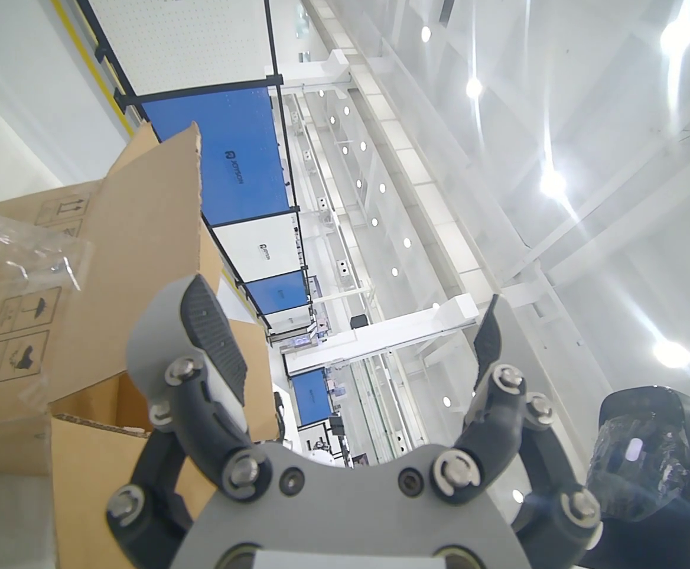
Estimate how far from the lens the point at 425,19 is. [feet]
Approximately 16.2 ft.
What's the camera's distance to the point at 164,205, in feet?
Approximately 0.8 ft.
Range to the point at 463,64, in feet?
Approximately 14.9 ft.
